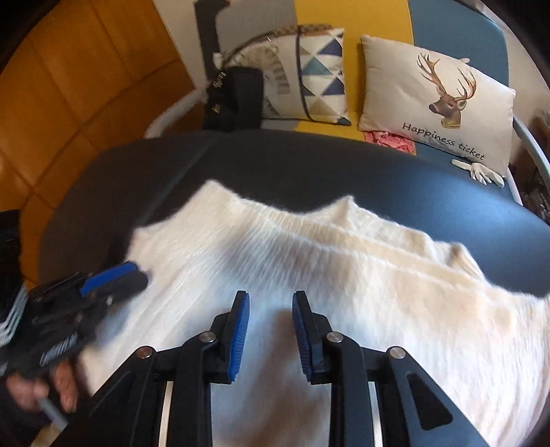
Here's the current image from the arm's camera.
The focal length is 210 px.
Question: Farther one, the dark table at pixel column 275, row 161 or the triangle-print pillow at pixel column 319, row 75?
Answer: the triangle-print pillow

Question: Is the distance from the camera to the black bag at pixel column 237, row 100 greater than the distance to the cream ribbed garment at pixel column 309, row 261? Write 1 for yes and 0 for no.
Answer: 1

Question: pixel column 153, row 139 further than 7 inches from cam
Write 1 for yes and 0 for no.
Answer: 1

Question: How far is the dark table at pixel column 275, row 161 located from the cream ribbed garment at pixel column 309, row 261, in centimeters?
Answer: 14.3 centimeters

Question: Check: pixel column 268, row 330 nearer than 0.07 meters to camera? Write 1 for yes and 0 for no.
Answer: 0

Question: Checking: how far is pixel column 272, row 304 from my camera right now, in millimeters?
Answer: 126 millimeters

